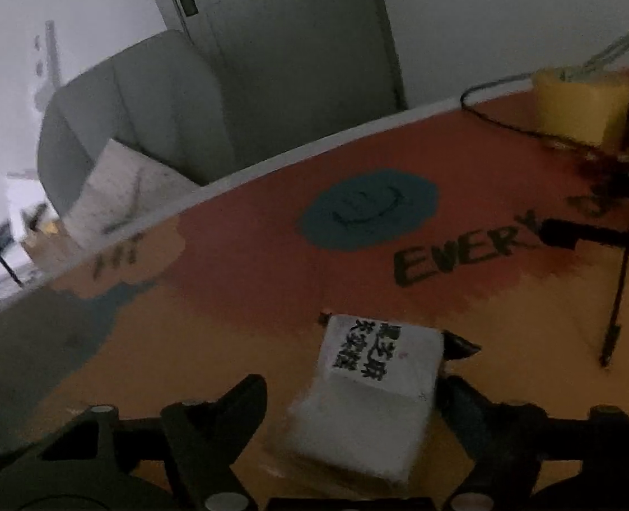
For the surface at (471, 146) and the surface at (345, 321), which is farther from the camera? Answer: The farther one is the surface at (471, 146).
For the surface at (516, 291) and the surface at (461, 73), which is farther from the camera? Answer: The farther one is the surface at (461, 73).
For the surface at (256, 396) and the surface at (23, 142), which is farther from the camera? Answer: The farther one is the surface at (23, 142).
